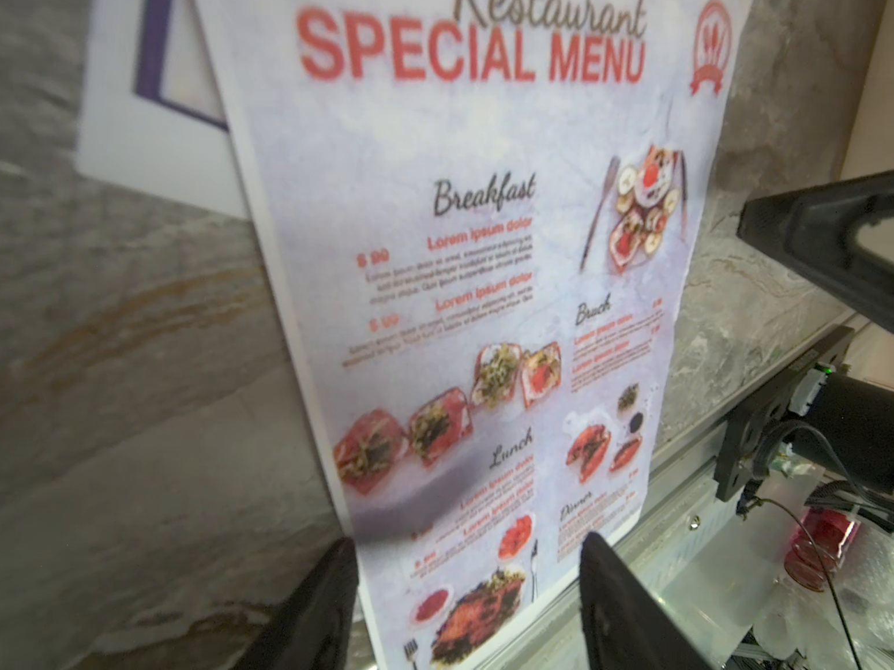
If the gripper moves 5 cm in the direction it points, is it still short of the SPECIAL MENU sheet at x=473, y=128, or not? no
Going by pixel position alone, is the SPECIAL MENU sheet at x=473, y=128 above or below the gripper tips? above
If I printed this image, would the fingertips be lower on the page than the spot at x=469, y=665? no
